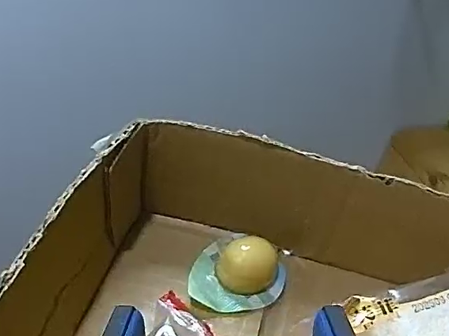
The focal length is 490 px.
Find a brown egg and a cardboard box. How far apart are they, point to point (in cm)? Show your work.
Brown egg: pixel (249, 258), depth ≈ 22.1 cm
Cardboard box: pixel (121, 236), depth ≈ 23.9 cm
Difference across the image ≈ 6.3 cm
Depth difference = 23.9 − 22.1 = 1.8 cm
Straight-line distance = √(difference across the image² + depth difference²) = √(6.3² + 1.8²) = 6.6 cm
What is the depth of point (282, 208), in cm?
24.0
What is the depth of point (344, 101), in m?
0.729
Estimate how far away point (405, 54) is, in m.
0.709
